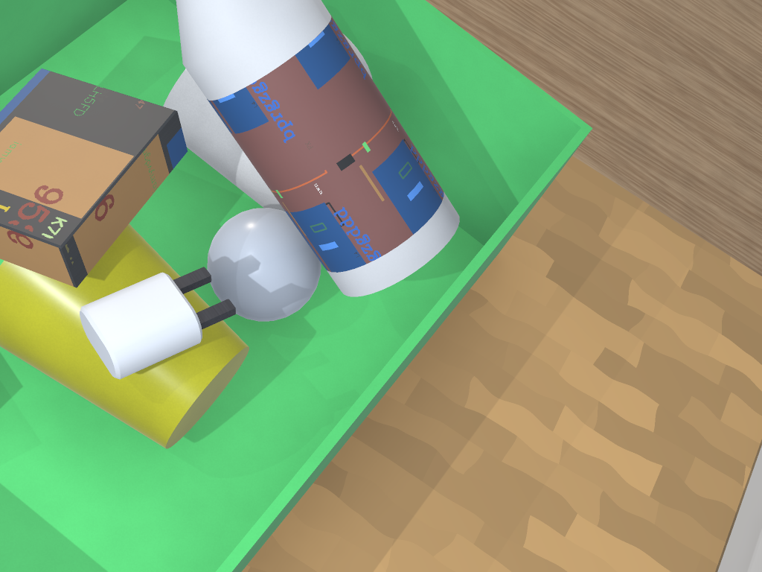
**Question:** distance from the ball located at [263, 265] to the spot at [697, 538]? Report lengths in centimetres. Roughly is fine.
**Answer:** 27 cm

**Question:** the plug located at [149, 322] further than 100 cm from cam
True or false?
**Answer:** false

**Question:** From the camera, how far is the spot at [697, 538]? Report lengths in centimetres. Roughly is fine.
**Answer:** 71 cm

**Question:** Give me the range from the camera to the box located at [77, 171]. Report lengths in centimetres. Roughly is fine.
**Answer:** 56 cm

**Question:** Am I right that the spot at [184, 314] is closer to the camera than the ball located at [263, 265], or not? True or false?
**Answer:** true

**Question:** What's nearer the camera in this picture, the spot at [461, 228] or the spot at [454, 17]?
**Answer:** the spot at [461, 228]

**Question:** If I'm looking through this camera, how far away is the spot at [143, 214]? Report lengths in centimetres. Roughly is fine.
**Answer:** 70 cm

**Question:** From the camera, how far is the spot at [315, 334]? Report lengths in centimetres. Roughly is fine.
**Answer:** 70 cm

